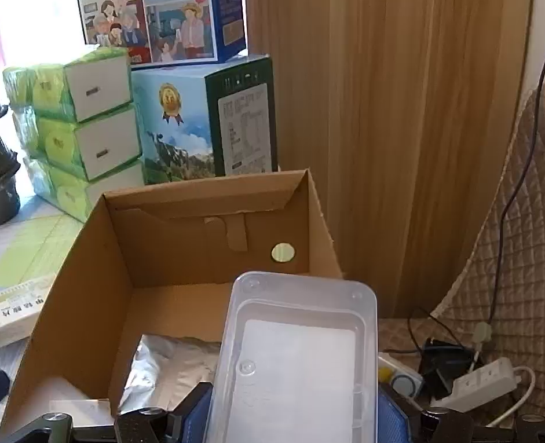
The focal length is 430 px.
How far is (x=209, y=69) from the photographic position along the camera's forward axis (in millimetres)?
519

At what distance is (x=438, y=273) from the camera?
0.92 m

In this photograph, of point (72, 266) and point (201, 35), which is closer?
point (72, 266)

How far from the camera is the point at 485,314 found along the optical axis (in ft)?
2.38

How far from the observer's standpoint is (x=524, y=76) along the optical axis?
0.69 meters

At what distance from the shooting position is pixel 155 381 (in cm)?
30.1

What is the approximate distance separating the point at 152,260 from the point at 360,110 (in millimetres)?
441

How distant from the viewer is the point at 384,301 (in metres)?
0.94

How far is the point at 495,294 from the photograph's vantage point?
27.69 inches

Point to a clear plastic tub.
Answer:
[296, 385]

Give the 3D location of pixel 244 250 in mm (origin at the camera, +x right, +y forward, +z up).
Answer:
(-30, 456, -30)

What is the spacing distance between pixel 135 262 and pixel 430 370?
0.53m

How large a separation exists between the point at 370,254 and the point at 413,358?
23.3cm

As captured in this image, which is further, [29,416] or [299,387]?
[29,416]

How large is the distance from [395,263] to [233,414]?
0.82 metres

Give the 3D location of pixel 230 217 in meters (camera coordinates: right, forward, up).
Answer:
(-0.042, 0.434, 0.004)

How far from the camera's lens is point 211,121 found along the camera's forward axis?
52.5 centimetres

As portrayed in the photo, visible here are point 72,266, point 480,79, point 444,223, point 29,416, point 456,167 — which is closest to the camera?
point 29,416
